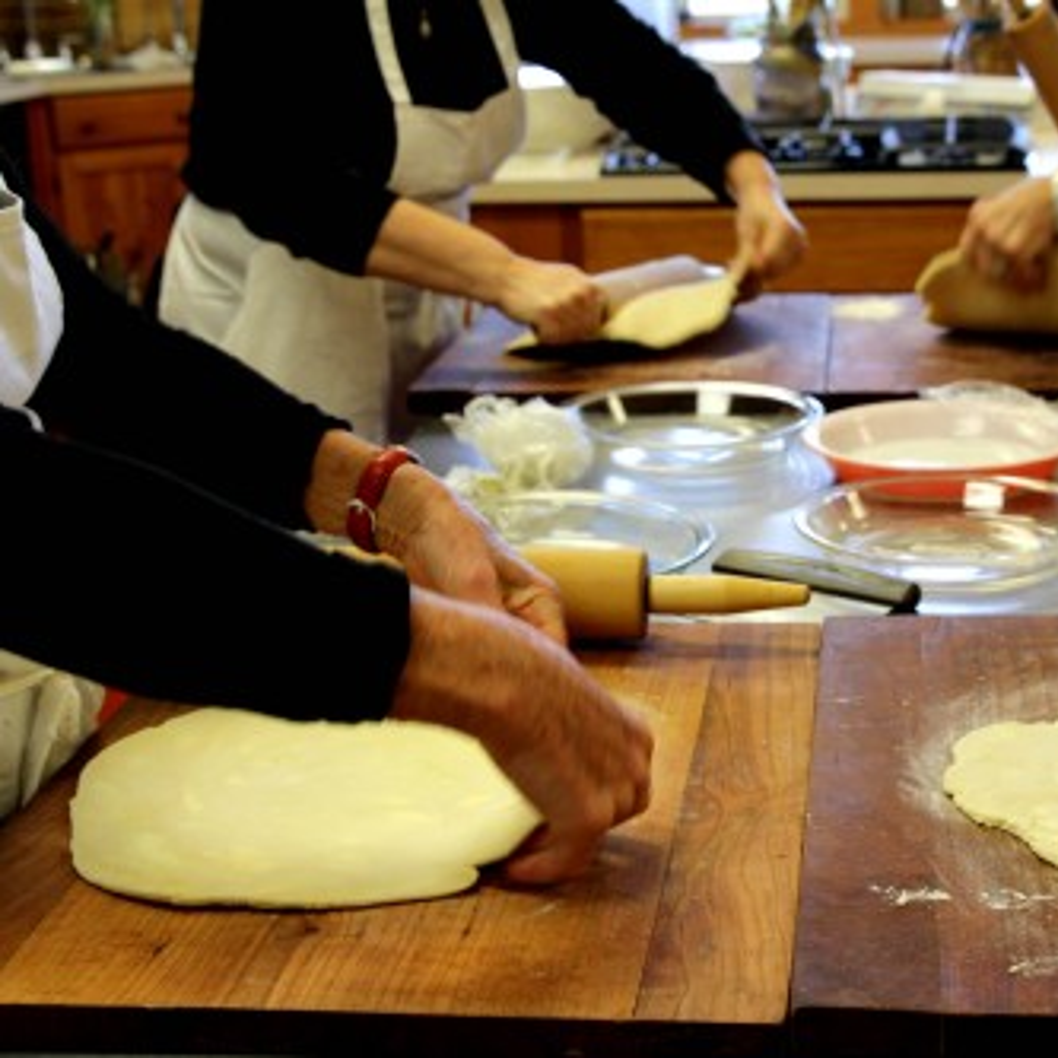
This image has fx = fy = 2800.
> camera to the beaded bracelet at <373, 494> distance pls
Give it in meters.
1.799 m
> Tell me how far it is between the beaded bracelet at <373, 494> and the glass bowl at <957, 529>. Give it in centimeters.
45.9 cm
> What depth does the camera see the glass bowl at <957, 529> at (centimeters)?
204.1 cm
